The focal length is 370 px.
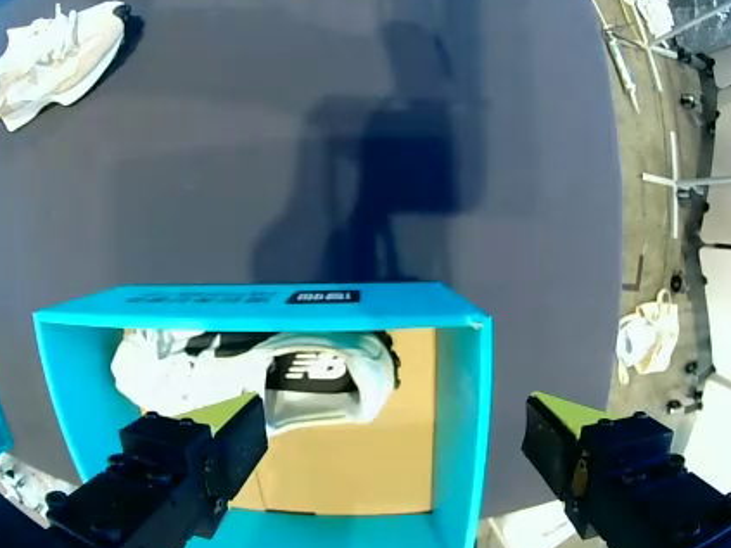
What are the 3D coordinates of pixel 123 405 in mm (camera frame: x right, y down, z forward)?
(-284, 153, 337)

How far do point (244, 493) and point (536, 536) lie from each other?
3.479 ft

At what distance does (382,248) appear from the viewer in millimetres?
355

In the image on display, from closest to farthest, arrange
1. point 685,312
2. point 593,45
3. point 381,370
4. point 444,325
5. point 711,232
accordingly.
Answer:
point 444,325
point 381,370
point 593,45
point 711,232
point 685,312

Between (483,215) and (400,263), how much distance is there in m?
0.098

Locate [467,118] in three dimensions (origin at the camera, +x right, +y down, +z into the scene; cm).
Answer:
(10.3, -16.0, 34.1)

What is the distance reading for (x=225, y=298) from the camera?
0.943ft

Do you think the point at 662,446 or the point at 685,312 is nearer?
the point at 662,446

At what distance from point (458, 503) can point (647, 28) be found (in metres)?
1.961

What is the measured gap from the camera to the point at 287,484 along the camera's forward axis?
0.381 meters

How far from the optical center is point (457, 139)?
1.127 feet

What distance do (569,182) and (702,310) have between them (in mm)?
1638

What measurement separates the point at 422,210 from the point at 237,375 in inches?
8.96

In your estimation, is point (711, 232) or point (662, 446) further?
point (711, 232)

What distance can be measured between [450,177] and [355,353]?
199mm

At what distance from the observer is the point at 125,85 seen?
1.076 feet

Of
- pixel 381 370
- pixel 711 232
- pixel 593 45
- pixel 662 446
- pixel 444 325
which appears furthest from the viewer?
pixel 711 232

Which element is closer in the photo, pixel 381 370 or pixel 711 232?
pixel 381 370

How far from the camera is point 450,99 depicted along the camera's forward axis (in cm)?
33.8

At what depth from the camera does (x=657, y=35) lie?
0.992 m

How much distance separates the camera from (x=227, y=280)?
356mm

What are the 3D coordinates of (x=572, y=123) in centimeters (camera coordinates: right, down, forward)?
(23.3, -17.1, 34.2)

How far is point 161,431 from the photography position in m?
0.072
